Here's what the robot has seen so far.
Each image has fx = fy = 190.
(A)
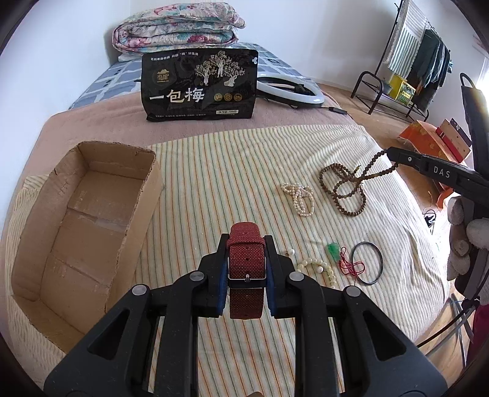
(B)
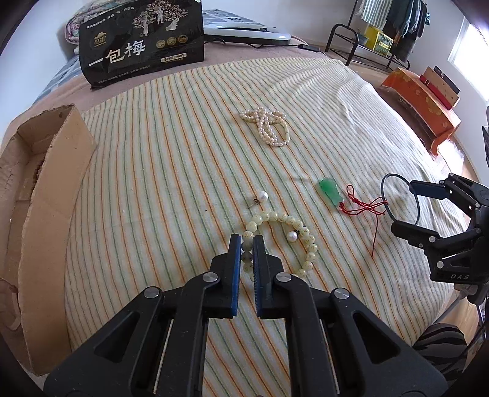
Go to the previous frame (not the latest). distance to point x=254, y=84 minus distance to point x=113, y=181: 10 cm.
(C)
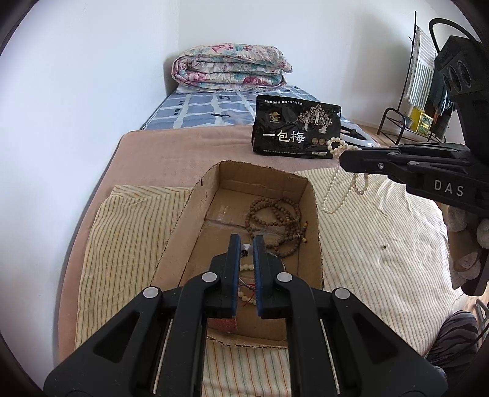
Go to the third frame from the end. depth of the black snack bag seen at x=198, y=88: 33 cm.
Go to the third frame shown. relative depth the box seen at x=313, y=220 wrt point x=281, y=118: -18 cm.
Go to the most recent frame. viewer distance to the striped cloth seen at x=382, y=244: 28 cm.
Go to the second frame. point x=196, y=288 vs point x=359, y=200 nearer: Point x=196, y=288.
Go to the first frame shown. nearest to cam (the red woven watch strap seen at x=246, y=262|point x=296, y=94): The red woven watch strap seen at x=246, y=262.
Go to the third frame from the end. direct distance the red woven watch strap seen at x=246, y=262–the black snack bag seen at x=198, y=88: 35 cm.
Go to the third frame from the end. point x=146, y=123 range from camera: 34 cm.
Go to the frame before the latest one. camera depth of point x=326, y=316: 6 cm.
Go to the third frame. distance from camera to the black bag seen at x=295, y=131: 45 cm.
